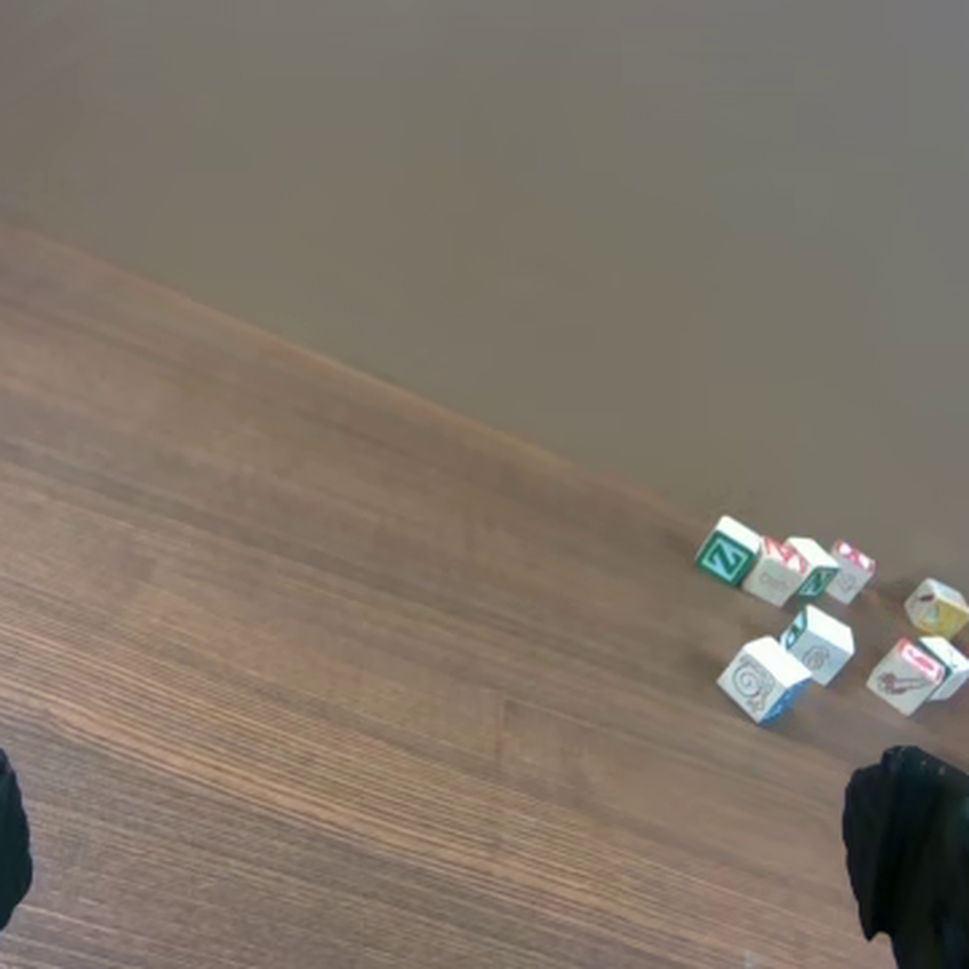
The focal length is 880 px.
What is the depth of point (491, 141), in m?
0.543
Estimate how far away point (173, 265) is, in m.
0.600
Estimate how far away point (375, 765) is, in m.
0.325
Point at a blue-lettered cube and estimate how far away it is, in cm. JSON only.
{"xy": [763, 676], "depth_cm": 45.3}
